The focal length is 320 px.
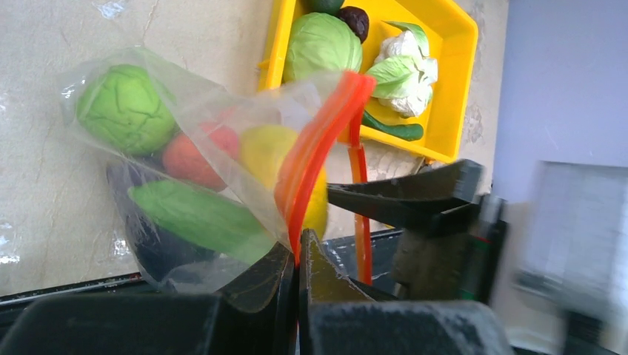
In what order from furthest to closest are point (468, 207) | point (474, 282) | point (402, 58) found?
point (402, 58) > point (468, 207) > point (474, 282)

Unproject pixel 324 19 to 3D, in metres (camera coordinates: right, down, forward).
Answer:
(0.007, -0.169, 0.338)

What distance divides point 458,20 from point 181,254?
53.7 centimetres

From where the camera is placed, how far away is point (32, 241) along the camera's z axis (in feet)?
0.877

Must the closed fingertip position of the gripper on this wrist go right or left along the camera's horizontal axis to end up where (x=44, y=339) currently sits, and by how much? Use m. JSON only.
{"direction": "left", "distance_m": 0.018}

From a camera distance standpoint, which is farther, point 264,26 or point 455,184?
point 264,26

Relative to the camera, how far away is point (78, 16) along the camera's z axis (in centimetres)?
27.0

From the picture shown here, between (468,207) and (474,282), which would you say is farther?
(468,207)

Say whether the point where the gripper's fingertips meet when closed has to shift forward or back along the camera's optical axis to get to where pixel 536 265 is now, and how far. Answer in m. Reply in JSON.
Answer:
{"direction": "back", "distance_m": 0.055}

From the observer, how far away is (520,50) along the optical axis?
2.529 feet

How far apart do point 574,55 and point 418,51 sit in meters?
0.500

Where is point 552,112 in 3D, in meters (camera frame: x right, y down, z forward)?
(0.535, -0.150, 0.720)

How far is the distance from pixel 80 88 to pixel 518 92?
0.871 metres

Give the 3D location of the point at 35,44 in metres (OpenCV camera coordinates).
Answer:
(-0.229, -0.109, 0.256)

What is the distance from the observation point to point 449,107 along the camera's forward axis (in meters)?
0.553

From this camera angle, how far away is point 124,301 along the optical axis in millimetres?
32

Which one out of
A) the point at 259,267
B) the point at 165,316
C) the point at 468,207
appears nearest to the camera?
the point at 165,316

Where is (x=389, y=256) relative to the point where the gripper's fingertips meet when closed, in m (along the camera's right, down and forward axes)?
(0.131, 0.110, 0.404)

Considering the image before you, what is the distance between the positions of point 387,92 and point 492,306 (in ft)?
1.084

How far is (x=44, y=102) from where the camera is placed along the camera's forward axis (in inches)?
10.33

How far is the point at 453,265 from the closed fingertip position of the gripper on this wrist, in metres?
0.072

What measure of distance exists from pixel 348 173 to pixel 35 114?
1.171 ft

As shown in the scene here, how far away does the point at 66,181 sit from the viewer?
27.7cm

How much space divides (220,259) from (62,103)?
0.615 feet

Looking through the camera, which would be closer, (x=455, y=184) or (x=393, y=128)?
(x=455, y=184)

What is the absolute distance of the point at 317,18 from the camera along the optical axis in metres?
0.338

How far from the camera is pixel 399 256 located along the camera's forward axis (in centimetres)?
22.2
